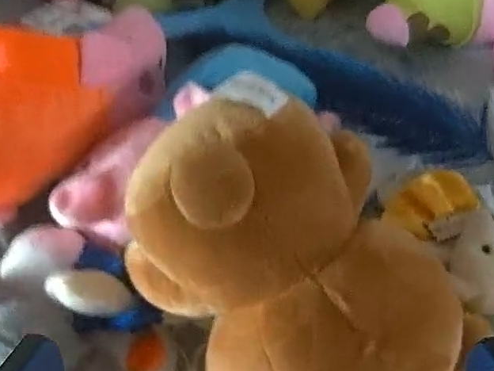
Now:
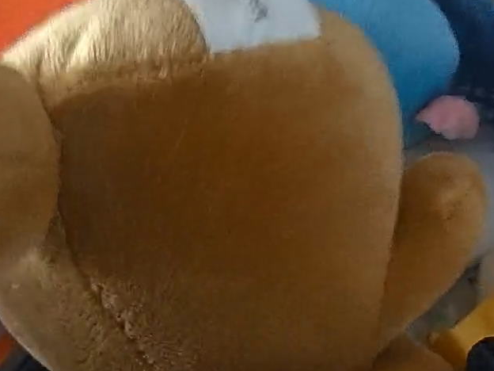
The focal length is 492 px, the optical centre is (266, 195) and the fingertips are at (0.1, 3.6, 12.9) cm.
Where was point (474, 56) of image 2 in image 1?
[323, 85]
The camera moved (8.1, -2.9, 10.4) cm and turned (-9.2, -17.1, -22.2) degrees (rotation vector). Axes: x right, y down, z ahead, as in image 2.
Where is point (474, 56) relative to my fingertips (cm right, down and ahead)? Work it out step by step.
Match in image 1: (323, 85)
Lens distortion: too large to triangulate
Depth by eye ≈ 18.4 cm
Right of the camera ≈ 8.6 cm
Down from the camera ≈ -5.7 cm
From the fingertips = (right, down, depth) − fingertips = (8.6, -5.7, 18.4) − (0.1, 3.6, 12.9) = (8.5, -9.3, 5.5) cm
Would closing now pinch that exact spot? no
